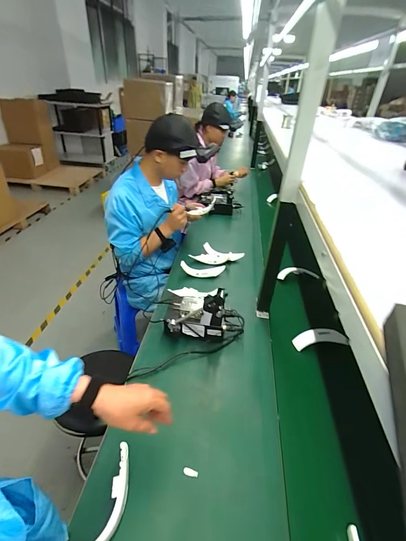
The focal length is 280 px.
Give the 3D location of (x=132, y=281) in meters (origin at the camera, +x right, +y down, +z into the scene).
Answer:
(-0.336, 0.055, 1.317)

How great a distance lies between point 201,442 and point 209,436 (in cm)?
2.2

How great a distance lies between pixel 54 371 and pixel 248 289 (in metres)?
0.748

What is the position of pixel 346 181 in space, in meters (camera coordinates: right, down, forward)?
(0.606, -0.378, 1.171)

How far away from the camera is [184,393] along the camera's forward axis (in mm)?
708

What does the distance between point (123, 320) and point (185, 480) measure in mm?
1073

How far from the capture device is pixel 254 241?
5.284ft

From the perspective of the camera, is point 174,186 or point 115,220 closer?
point 115,220

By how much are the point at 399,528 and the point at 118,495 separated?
54.6cm

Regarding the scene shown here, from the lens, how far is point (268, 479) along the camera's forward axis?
21.16 inches

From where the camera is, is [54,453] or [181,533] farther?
[54,453]

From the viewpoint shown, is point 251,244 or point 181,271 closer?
point 181,271

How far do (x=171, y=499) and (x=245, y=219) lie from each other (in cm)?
142.6

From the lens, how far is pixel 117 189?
1.096 meters

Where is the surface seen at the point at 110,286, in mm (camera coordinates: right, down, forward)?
(-488, 84, 1456)

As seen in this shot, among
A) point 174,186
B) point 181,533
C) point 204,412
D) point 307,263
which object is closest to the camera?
point 181,533

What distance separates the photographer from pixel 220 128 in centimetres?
180.5

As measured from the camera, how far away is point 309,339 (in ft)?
2.780

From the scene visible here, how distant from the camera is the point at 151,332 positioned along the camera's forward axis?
859 millimetres

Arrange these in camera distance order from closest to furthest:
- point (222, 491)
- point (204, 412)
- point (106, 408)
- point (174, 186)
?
1. point (106, 408)
2. point (222, 491)
3. point (204, 412)
4. point (174, 186)

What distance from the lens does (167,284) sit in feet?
3.776

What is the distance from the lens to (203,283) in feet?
3.596

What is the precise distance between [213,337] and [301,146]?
58.6 centimetres
